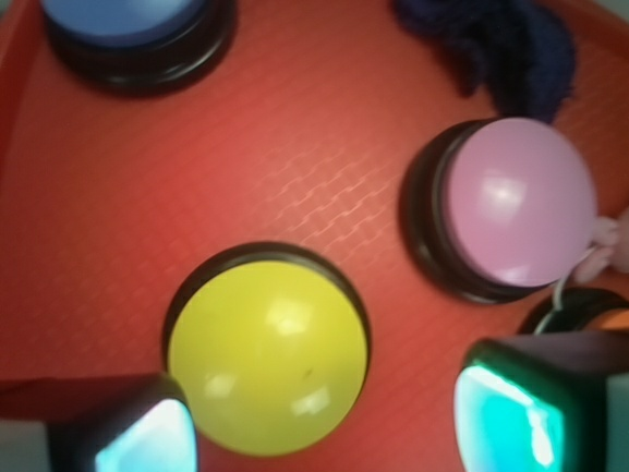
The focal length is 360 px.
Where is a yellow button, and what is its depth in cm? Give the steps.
Location: (267, 356)
Endpoints: (230, 269), (313, 442)
Apparent size = sqrt((313 - 230)**2 + (442 - 269)**2) = 192 px
Actual size ~ 7.0 cm
Depth = focal length * actual size / apparent size = 360 * 7.0 / 192 = 13.1 cm
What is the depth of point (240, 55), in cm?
15.8
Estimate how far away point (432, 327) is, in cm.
16.9
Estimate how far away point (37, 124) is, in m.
0.142
